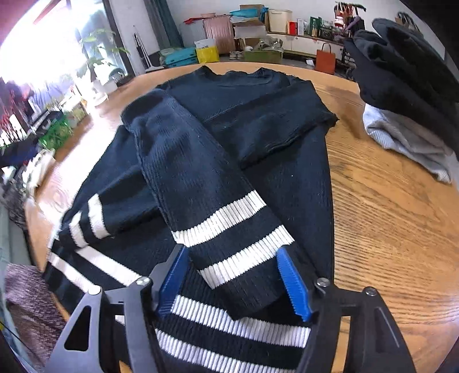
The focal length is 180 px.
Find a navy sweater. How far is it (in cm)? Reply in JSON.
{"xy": [217, 165], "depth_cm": 14.5}
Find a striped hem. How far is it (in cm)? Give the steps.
Pixel: (260, 251)
Opposite edges: (243, 249), (253, 267)
Size in the image = √((253 - 243)² + (267 - 249)²) = 21 px
Actual size ≈ 1.3 cm
Distance from the camera = focal length × actual size / size in the image = 180 × 1.3 / 21 = 11.1 cm
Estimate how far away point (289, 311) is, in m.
0.091
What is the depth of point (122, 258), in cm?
12.2
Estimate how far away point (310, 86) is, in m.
0.220
